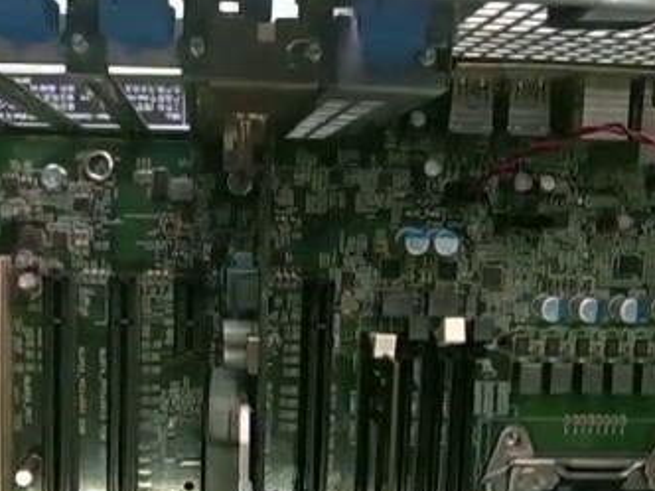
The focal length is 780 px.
**Question:** What's the z-distance of the spot at pixel (109, 409) from the camera? Answer in cm. Reply in plain English.
**Answer:** The distance between the lens and the spot at pixel (109, 409) is 24.2 cm.

**Question:** How far away from the viewer does the spot at pixel (399, 282) sit? Answer in cm. Reply in plain English.
**Answer:** The camera is separated from the spot at pixel (399, 282) by 25.6 cm.

**Question:** Compute the norm of the vector from the spot at pixel (399, 282) to the spot at pixel (551, 142). Answer in cm. Reply in plain English.
**Answer:** Measured point to point, the spot at pixel (399, 282) and the spot at pixel (551, 142) are 6.4 cm apart.

**Question:** Depth to the spot at pixel (551, 142), please. Answer in cm. Reply in plain English.
**Answer:** Looking through the camera, the spot at pixel (551, 142) is about 25.3 cm away.

**Question:** Estimate the true distance between the spot at pixel (358, 363) and the spot at pixel (95, 377). Answer in cm. Reply in plain English.
**Answer:** Straight-line distance, the spot at pixel (358, 363) to the spot at pixel (95, 377): 8.5 cm.

